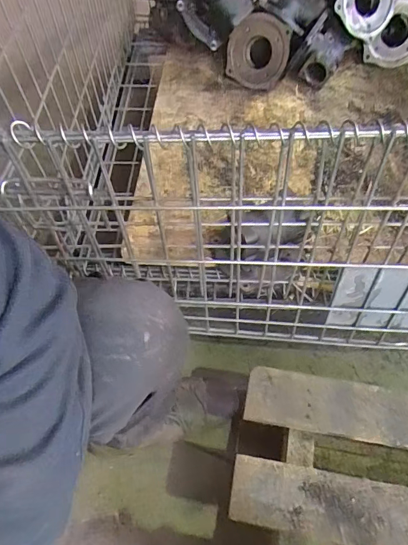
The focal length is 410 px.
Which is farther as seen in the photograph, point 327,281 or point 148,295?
point 327,281

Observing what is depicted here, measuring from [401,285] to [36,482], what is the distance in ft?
1.722

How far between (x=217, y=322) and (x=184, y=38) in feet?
2.900

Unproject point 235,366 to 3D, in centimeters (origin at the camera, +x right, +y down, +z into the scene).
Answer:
(6.4, 19.4, 82.0)

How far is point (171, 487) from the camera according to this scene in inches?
26.70

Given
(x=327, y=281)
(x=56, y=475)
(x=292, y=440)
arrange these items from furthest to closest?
(x=327, y=281)
(x=292, y=440)
(x=56, y=475)

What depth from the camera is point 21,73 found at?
71.4 cm

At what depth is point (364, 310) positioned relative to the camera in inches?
25.09

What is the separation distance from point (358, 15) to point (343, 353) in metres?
0.768

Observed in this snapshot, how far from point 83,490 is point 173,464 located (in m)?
0.158

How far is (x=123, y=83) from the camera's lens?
1228 millimetres

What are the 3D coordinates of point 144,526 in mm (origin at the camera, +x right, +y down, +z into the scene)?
(-99, 422, 650)

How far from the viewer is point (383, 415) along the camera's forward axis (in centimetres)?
61.6

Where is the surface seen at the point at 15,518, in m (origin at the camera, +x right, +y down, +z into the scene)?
(-0.122, 0.160, 0.255)

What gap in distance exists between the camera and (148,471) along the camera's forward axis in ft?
2.273

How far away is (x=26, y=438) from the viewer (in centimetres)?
25.7

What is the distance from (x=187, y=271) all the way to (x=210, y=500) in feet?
1.343

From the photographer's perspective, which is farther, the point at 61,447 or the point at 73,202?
the point at 73,202

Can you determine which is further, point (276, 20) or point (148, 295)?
point (276, 20)

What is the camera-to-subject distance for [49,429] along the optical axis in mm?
266

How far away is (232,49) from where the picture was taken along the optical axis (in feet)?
3.425

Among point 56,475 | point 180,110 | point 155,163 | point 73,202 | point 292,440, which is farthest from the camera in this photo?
point 180,110

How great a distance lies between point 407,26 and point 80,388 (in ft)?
3.701
